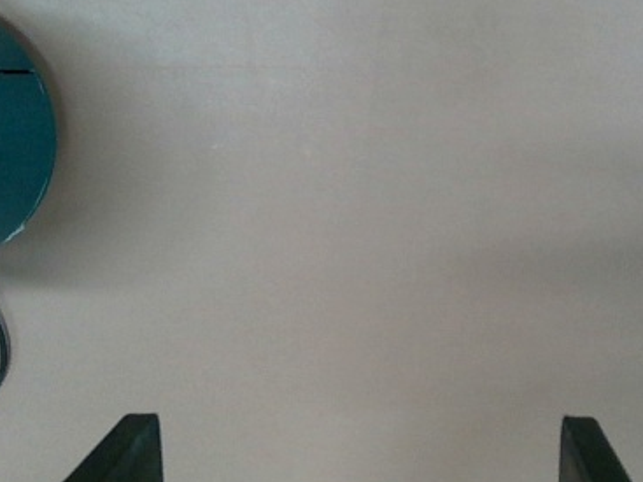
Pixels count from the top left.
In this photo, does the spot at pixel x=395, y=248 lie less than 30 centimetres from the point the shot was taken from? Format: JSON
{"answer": false}
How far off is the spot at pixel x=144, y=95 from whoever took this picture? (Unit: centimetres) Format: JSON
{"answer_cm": 60.5}
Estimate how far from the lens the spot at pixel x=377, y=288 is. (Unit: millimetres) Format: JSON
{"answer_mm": 616}
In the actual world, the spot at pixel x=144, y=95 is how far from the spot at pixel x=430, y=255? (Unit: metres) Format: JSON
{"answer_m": 0.286}
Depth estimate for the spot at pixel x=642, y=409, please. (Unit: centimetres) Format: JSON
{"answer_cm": 61.1}
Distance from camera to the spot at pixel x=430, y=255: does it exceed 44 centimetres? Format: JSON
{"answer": true}
